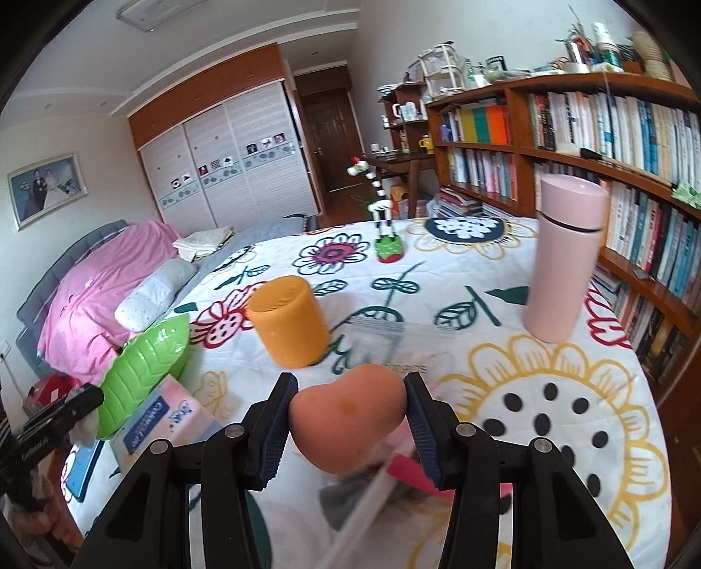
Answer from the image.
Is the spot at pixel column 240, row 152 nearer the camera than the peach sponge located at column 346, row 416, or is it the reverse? the peach sponge located at column 346, row 416
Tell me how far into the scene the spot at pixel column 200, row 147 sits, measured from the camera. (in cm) 273.0 cm
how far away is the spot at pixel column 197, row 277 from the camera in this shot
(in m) 1.646 m
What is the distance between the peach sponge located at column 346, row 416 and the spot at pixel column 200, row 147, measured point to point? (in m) 3.995 m
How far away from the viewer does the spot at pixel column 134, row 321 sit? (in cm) 113.5 cm
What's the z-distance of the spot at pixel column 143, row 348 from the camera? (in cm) 35.3 cm
